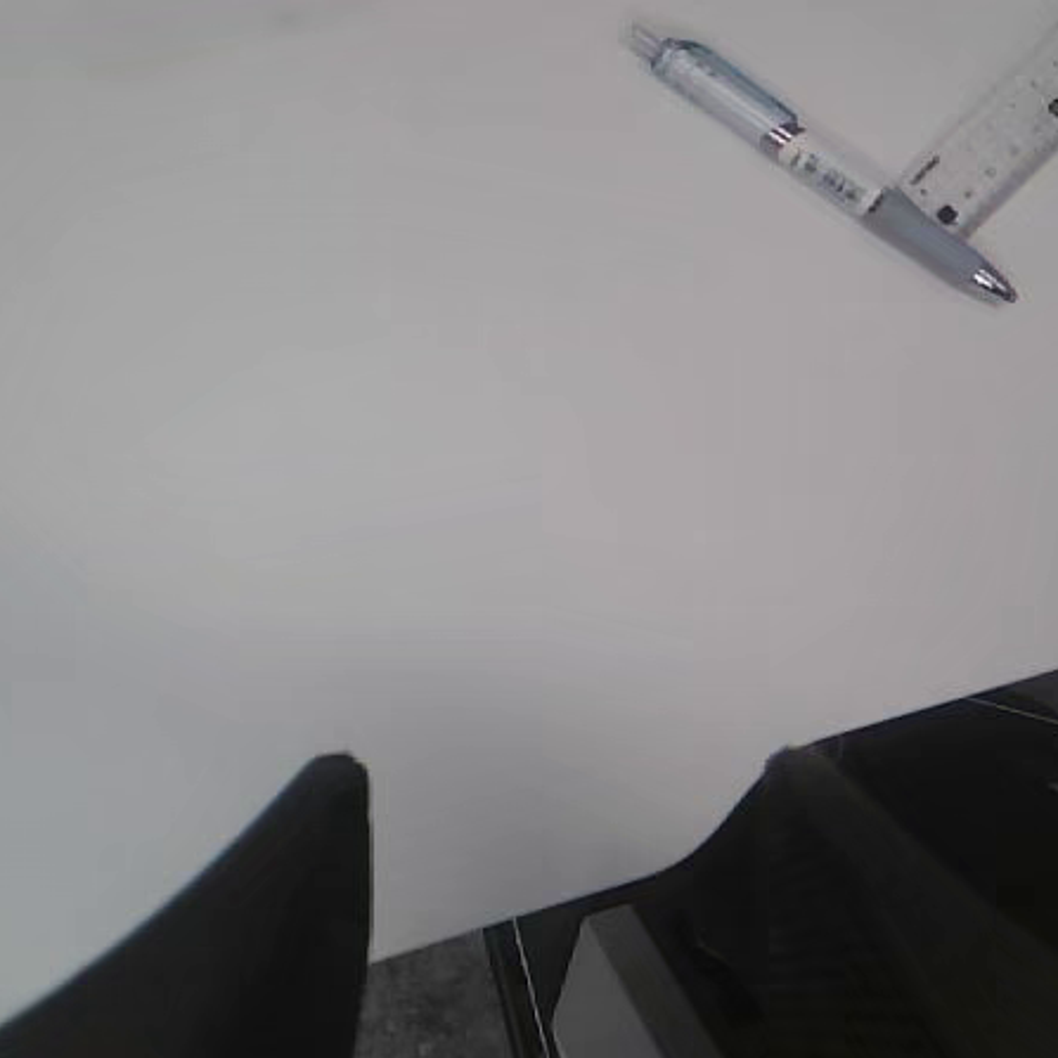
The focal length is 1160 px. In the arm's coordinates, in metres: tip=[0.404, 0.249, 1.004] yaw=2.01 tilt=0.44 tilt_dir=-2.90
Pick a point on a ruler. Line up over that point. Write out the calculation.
Ruler: at (964, 176)
Where the gripper would land: (483, 683)
Gap right in the image ≈ 0.155 m
Gap up in the image ≈ 0.163 m
Image right, in the arm's axes = (cos(yaw), sin(yaw)) = (cos(2.01), sin(2.01)) = (-0.425, 0.905)
Image up, in the arm's axes = (-sin(yaw), cos(yaw)) = (-0.905, -0.425)
Move = gap right · image right + gap up · image up = 0.155 · (-0.425, 0.905) + 0.163 · (-0.905, -0.425) = (-0.213, 0.071) m
New position = tip + move = (0.404, 0.249) + (-0.213, 0.071) = (0.191, 0.320) m
Length of the move = √((-0.213)² + 0.071²) = 0.225 m
Lined up before moving (within 0.02 m)? 0.225 ≥ 0.02, so no
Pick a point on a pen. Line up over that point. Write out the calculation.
Pen: at (687, 65)
Where the gripper would land: (483, 683)
Gap right in the image ≈ 0.062 m
Gap up in the image ≈ 0.194 m
Image right, in the arm's axes = (cos(yaw), sin(yaw)) = (cos(2.01), sin(2.01)) = (-0.425, 0.905)
Image up, in the arm's axes = (-sin(yaw), cos(yaw)) = (-0.905, -0.425)
Move = gap right · image right + gap up · image up = 0.062 · (-0.425, 0.905) + 0.194 · (-0.905, -0.425) = (-0.202, -0.026) m
New position = tip + move = (0.404, 0.249) + (-0.202, -0.026) = (0.202, 0.223) m
Length of the move = √((-0.202)² + (-0.026)²) = 0.204 m
Lined up before moving (within 0.02 m)? 0.204 ≥ 0.02, so no
